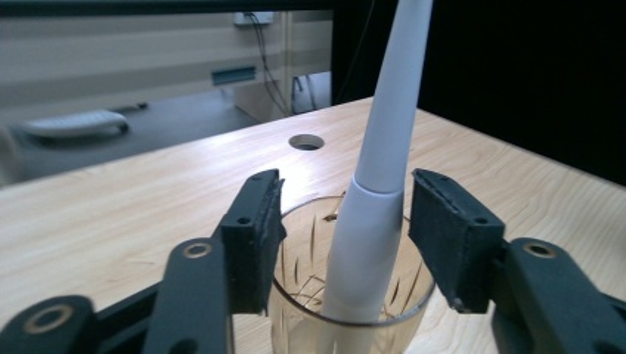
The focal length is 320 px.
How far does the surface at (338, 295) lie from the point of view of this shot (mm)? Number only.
131
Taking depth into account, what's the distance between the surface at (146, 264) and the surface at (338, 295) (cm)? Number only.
19.1
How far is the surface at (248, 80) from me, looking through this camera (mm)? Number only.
1484
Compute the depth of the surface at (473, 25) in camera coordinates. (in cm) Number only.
108.0
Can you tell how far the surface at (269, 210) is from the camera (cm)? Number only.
8.7
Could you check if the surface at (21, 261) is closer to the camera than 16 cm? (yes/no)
No
